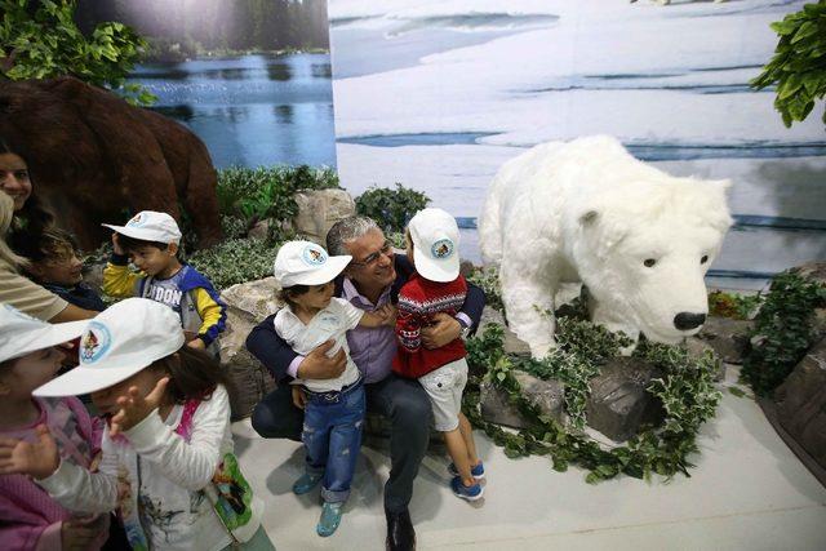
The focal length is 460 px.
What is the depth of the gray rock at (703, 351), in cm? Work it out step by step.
Edges: (685, 340), (725, 378)
Actual size ≈ 34.8 cm
Size in pixels = √((725 − 685)² + (378 − 340)²) = 55 px
Distance = focal length × actual size / size in pixels = 460 × 34.8 / 55 = 291.1 cm
